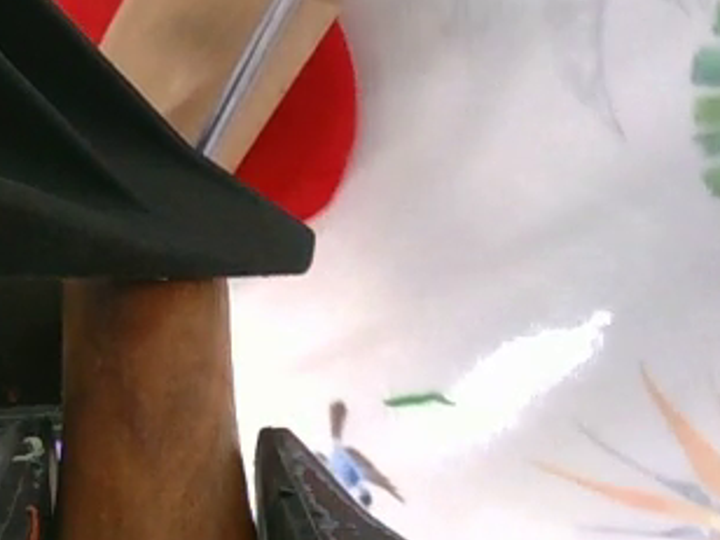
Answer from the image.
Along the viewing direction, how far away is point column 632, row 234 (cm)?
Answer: 23.2 centimeters
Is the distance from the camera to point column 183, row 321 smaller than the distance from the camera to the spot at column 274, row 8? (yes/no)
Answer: yes
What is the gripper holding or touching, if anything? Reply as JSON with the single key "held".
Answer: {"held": "brown wooden handle"}
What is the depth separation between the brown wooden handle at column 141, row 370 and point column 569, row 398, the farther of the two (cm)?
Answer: 11.5 centimeters
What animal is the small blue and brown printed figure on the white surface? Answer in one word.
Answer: Bird
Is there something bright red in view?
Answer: Yes, there is.
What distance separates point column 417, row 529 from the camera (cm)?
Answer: 27.4 centimeters
